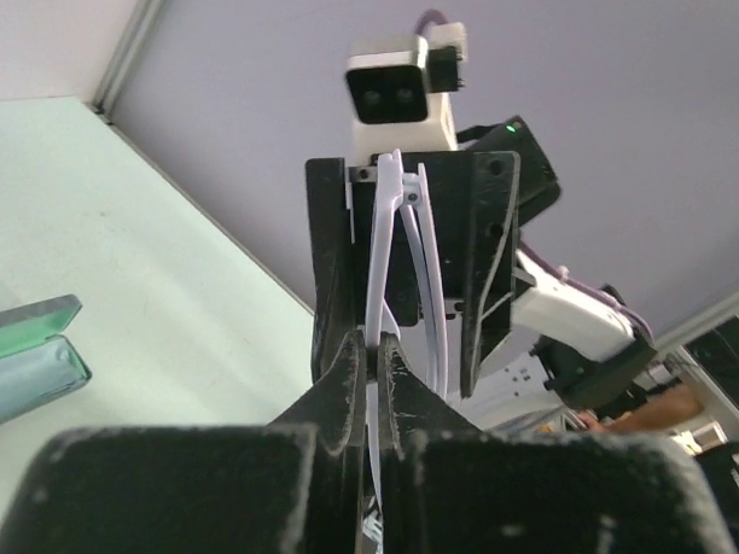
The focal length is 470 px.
> The spot at pixel (x=275, y=101) and the spot at pixel (x=339, y=297): which of them is farther from the lens? Return JSON.
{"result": "spot at pixel (x=275, y=101)"}
> From where the camera sits, does the spot at pixel (x=449, y=190) lie nearer than the spot at pixel (x=470, y=7)? Return JSON.
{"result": true}
> Is the separation between the spot at pixel (x=572, y=82) and the camera under 0.5 m? Return JSON.
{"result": false}
> What's the range from the camera to the spot at pixel (x=185, y=286), in meters? Return JSON.
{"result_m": 0.740}
> the depth at the spot at pixel (x=591, y=170), in meters? Return JSON.
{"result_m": 0.739}
> How far are the spot at pixel (x=591, y=170) and the spot at pixel (x=572, y=82) from each other, in meters? Return JSON.
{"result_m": 0.138}
